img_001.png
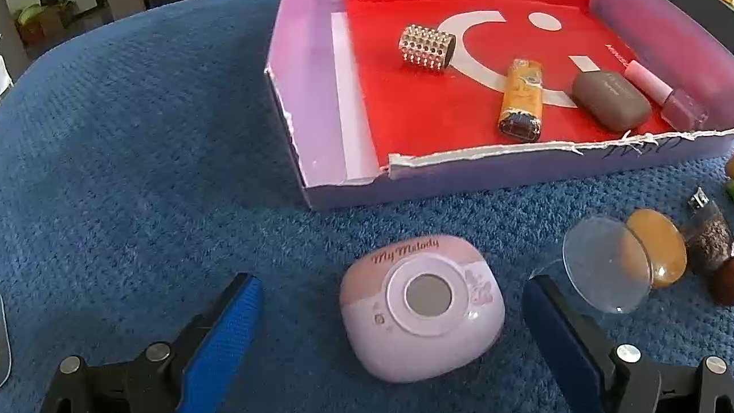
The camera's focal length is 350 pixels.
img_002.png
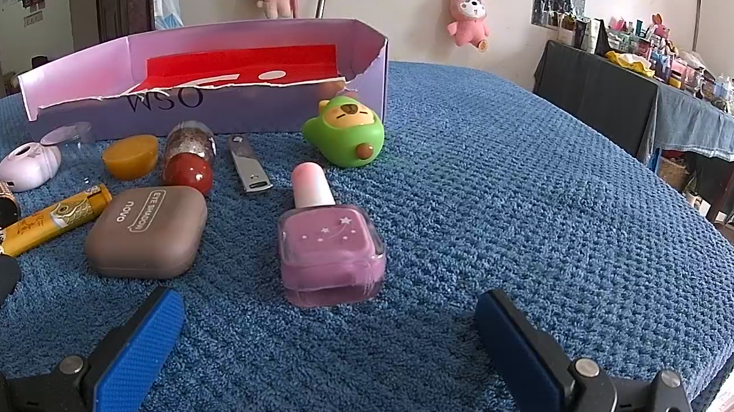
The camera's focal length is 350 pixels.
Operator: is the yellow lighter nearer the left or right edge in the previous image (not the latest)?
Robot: right
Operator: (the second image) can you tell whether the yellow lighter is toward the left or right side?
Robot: left
